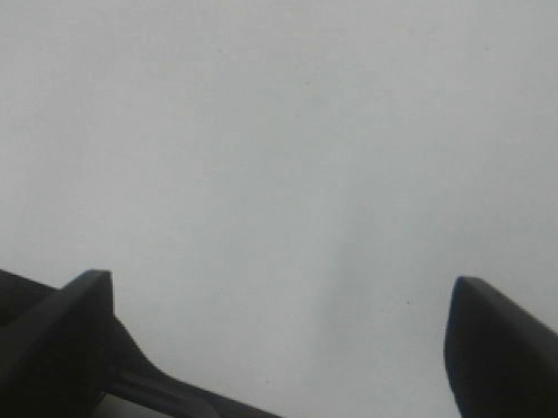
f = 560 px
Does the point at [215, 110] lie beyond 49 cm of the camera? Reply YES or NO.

NO.

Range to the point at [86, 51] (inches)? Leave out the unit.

13.9

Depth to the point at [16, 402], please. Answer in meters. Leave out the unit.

0.081

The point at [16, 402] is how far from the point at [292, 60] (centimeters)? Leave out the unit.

29.5

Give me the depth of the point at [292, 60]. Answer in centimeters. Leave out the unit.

34.7

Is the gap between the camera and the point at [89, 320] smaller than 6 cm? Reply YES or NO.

NO.

